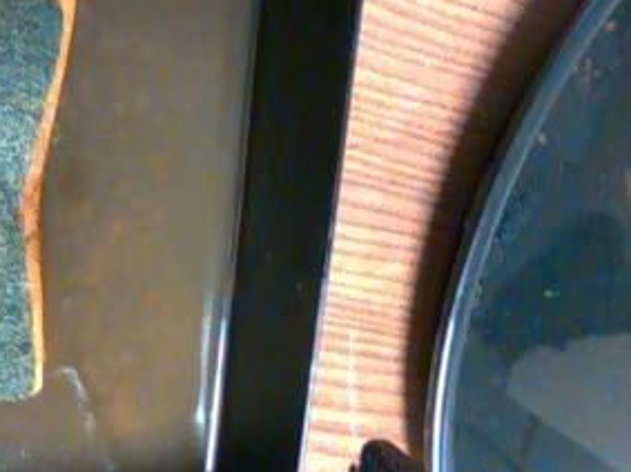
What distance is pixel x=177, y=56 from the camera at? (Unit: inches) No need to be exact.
Estimated at 7 inches.

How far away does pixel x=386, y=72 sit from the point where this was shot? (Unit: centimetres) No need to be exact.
That's 21 centimetres.

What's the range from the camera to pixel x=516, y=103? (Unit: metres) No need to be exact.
0.23 metres.

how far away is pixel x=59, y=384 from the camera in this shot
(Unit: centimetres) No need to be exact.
I'd say 18 centimetres.

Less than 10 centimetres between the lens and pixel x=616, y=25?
No

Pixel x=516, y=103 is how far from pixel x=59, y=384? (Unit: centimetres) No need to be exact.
About 16 centimetres apart.

